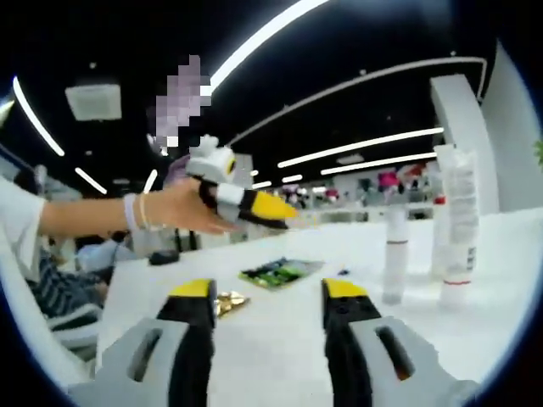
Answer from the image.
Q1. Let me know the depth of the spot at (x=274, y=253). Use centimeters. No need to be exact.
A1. 51 centimeters

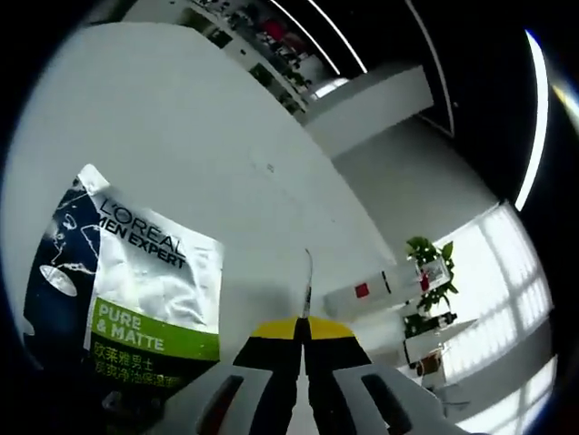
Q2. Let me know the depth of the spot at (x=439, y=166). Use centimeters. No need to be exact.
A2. 213 centimeters

